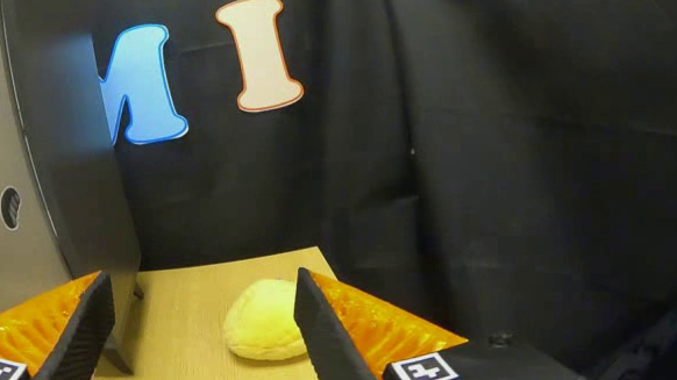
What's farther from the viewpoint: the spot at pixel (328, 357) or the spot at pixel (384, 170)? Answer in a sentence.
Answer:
Ranking the spot at pixel (328, 357) and the spot at pixel (384, 170) by depth, the farther comes out as the spot at pixel (384, 170).
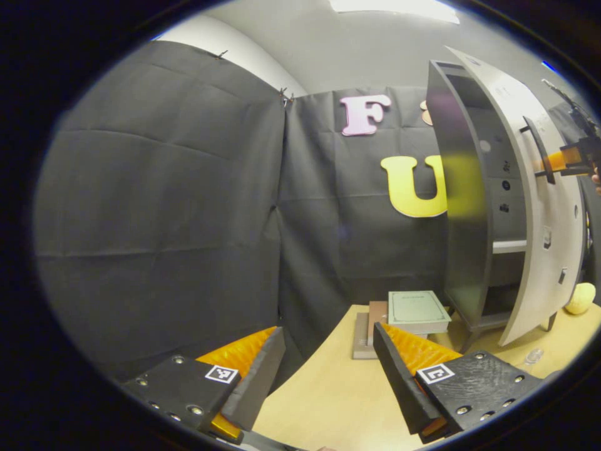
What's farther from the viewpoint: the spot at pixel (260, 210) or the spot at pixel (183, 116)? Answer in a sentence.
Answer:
Ranking the spot at pixel (260, 210) and the spot at pixel (183, 116) by depth, the farther comes out as the spot at pixel (260, 210).
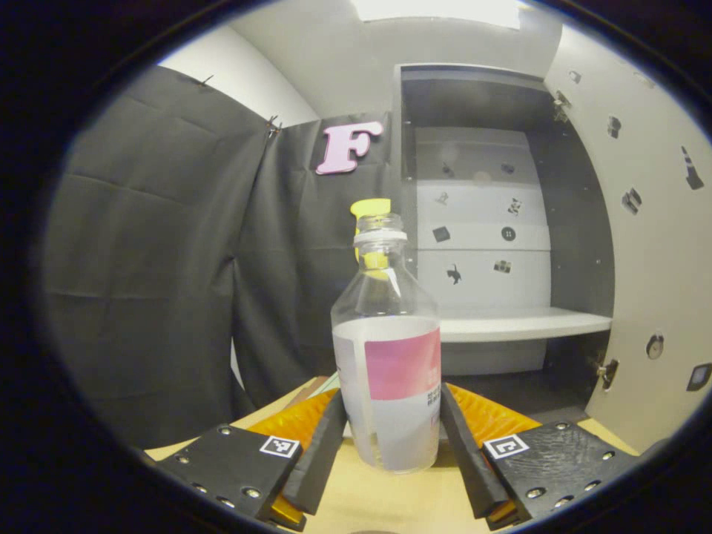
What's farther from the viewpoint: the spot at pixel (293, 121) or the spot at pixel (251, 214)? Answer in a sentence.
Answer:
Ranking the spot at pixel (293, 121) and the spot at pixel (251, 214) by depth, the farther comes out as the spot at pixel (293, 121).
